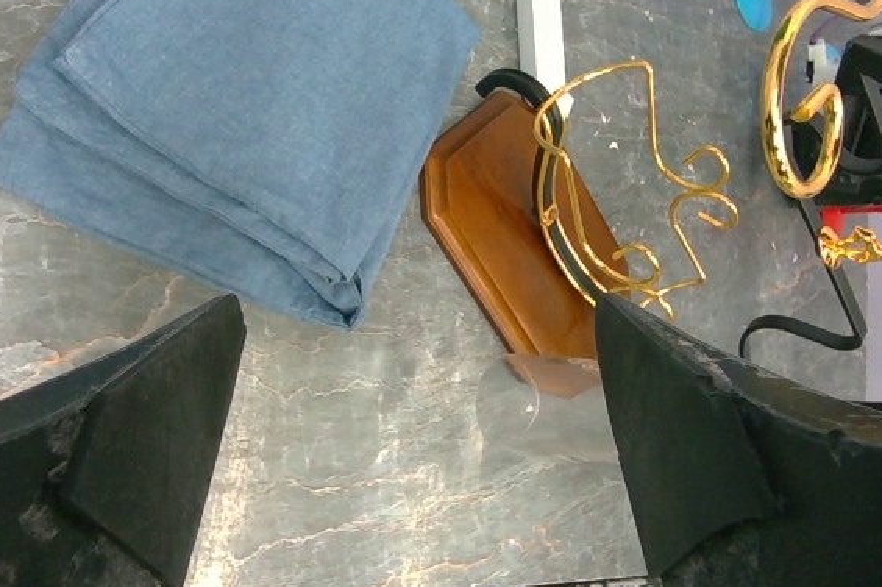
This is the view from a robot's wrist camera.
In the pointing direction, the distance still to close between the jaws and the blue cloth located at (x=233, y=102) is 180 mm.
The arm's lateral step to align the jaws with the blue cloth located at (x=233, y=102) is 99 mm to the left.
